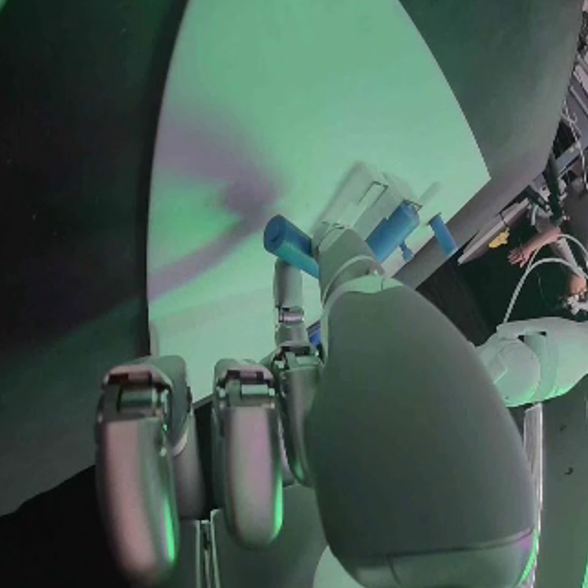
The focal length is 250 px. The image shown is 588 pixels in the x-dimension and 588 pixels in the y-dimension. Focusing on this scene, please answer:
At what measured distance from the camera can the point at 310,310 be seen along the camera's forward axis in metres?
0.31

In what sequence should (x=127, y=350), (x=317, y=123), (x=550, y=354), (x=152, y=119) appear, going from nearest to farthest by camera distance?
1. (x=152, y=119)
2. (x=317, y=123)
3. (x=127, y=350)
4. (x=550, y=354)

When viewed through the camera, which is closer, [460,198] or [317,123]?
[317,123]

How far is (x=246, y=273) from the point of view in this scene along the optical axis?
0.553 feet

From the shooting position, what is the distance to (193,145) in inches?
3.29

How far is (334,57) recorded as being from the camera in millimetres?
80

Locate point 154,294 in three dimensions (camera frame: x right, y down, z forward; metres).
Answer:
(-0.078, -0.002, 0.129)

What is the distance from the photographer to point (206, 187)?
101 mm

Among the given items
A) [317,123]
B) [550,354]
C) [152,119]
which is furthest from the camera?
[550,354]

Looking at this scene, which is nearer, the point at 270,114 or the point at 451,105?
the point at 270,114

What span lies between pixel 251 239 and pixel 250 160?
0.152ft

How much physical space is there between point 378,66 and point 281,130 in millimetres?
48

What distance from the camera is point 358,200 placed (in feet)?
0.47

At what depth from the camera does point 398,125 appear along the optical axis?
0.12 meters

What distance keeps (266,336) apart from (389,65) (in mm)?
246

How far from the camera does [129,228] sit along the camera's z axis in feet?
0.31

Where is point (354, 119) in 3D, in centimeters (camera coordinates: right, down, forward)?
(2.7, -6.9, 11.0)

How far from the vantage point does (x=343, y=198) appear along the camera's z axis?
15.2cm

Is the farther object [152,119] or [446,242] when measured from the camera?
[446,242]

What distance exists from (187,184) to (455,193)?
0.28 metres

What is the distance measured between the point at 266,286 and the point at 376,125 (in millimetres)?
123

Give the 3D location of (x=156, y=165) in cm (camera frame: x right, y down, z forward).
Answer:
(-5.1, -3.8, 8.1)

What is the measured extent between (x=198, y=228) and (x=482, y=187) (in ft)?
1.23
